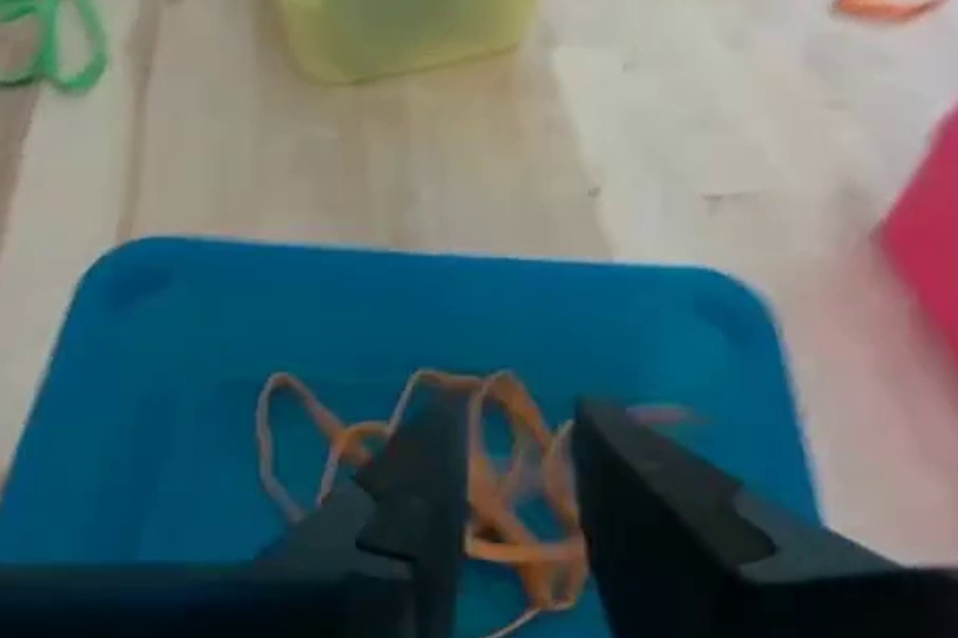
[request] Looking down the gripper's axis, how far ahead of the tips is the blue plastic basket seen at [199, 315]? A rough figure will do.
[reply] 10 cm more.
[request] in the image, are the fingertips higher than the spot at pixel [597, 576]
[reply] Yes.
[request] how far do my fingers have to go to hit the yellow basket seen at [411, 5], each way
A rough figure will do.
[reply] 3 cm left, 7 cm up and 22 cm forward from the fingertips.
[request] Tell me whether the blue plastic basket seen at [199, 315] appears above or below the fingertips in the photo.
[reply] The blue plastic basket seen at [199, 315] appears above the fingertips in the photo.
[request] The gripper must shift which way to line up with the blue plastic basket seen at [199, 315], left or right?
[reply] My answer: left.
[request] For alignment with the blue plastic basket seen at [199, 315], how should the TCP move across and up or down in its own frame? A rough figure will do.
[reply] The sideways and vertical offset from the gripper's axis to the blue plastic basket seen at [199, 315] is 9 cm left and 2 cm down.
